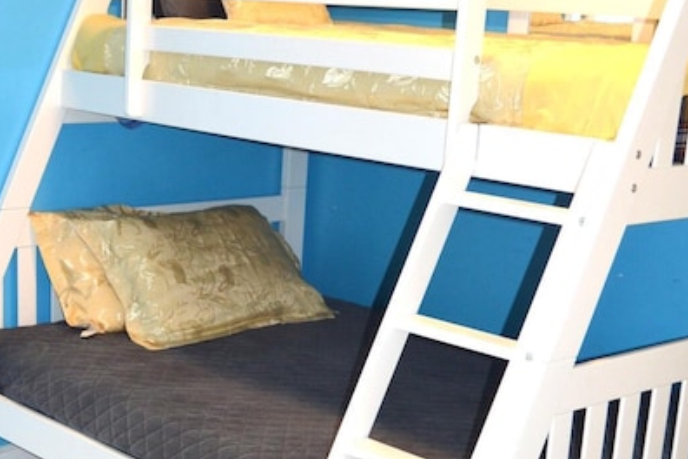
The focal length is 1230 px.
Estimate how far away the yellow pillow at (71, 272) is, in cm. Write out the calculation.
Opposite edges: (86, 210), (87, 336)
Real span ≈ 36.2 cm
Apparent span = √((87 - 86)² + (336 - 210)²) = 126 px
Distance = focal length · real span / apparent span = 1230 · 36.2 / 126 = 353.4 cm
